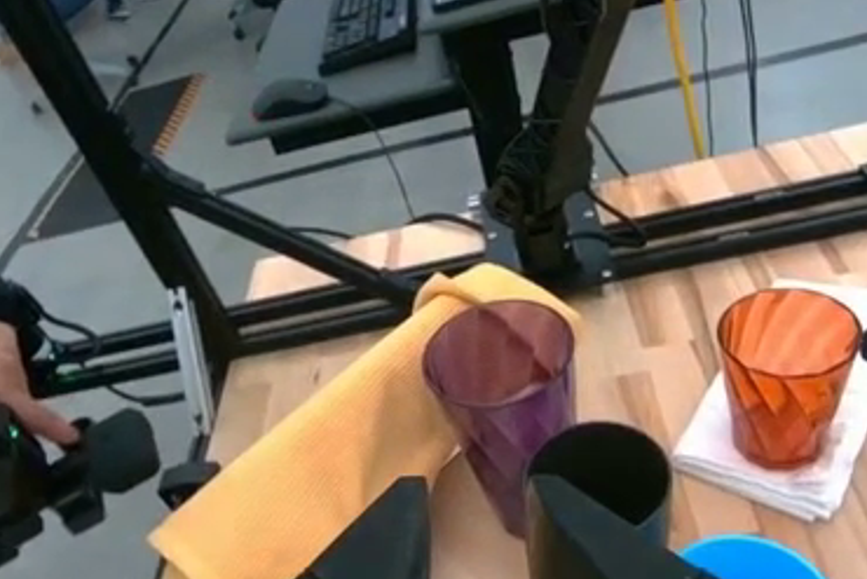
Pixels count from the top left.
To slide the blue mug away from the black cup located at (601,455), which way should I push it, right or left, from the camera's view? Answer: Right
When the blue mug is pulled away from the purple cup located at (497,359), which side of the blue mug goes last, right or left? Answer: Left
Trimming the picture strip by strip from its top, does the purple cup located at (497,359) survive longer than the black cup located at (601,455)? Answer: No
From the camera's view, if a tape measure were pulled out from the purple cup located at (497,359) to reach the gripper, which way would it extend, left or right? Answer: Left
